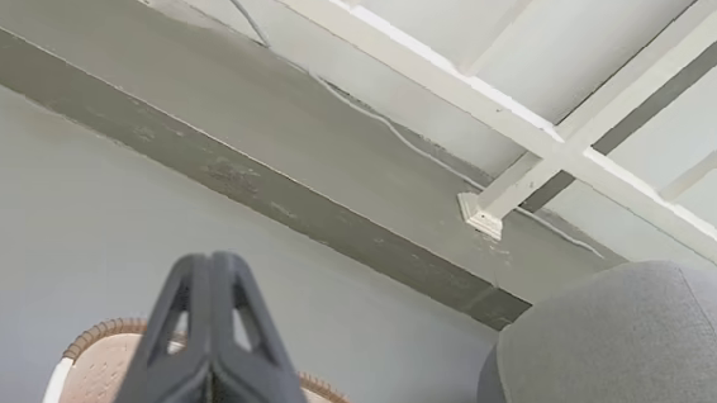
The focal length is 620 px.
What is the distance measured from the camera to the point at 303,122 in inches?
37.99

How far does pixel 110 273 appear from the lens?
0.628 meters

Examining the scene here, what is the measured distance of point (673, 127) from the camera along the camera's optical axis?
1.226 m

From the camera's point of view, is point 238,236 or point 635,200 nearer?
point 238,236

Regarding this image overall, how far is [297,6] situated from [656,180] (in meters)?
0.764

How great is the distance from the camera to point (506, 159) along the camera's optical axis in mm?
1275

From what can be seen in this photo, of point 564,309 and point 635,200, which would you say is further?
point 635,200

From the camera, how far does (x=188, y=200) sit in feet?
2.580

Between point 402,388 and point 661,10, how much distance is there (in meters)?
0.775

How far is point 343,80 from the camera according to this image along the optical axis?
113.7 cm

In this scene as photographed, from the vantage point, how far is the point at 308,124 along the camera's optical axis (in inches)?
38.16

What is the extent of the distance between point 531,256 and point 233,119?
0.561 metres

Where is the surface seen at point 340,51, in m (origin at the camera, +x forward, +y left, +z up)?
(1.101, 0.036, 0.257)

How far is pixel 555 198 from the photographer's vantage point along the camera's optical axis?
1.310m

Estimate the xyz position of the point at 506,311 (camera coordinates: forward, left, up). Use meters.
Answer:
(1.018, -0.215, -0.167)

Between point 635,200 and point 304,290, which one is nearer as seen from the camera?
point 304,290

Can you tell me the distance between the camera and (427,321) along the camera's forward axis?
3.096ft

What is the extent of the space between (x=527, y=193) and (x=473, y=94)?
0.692 ft

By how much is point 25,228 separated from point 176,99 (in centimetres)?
28.3

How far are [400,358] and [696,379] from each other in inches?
13.21

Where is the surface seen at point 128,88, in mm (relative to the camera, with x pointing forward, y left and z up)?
(748, 286, 148)
